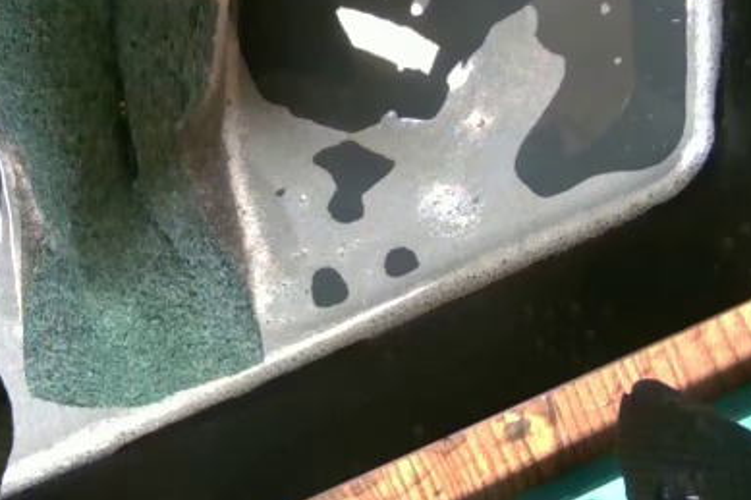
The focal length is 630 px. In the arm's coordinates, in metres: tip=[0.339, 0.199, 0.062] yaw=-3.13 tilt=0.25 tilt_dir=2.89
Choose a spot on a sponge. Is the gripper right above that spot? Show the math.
Sponge: pixel (66, 10)
Going straight down, the gripper lands at: (247, 197)
Gap right in the image ≈ -0.028 m
Gap up in the image ≈ 0.052 m
Image right, in the arm's axes = (cos(yaw), sin(yaw)) = (cos(-3.13), sin(-3.13)) = (-1.000, -0.012)
Image up, in the arm's axes = (-sin(yaw), cos(yaw)) = (0.012, -1.000)
Move = gap right * image right + gap up * image up = -0.028 * (-1.000, -0.012) + 0.052 * (0.012, -1.000) = (0.029, -0.052) m
Target = tip + move = (0.339, 0.199) + (0.029, -0.052) = (0.368, 0.147) m
Length of the move = sqrt(0.029^2 + (-0.052)^2) = 0.060 m
Lined up (within 0.02 m)? 0.060 >= 0.02, so no
